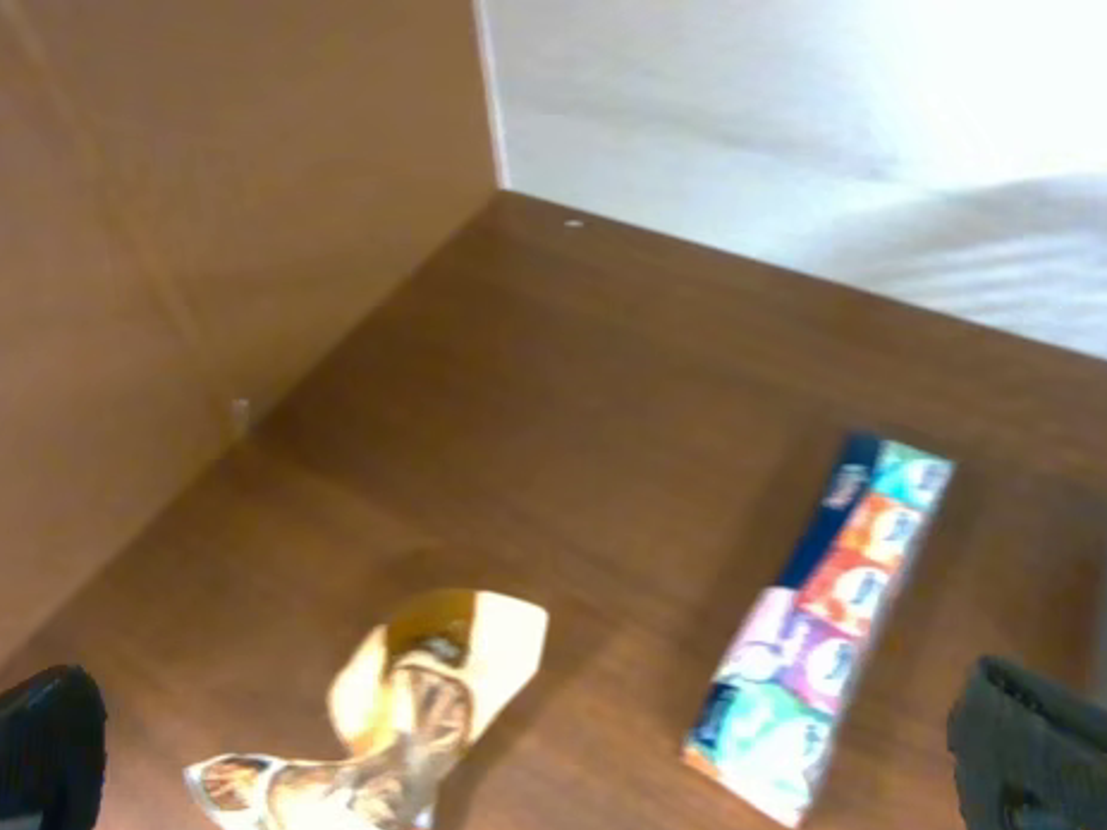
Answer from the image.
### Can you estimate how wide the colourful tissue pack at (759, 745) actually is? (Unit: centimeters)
about 6.9 cm

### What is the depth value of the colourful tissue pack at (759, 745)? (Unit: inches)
about 16.7 in

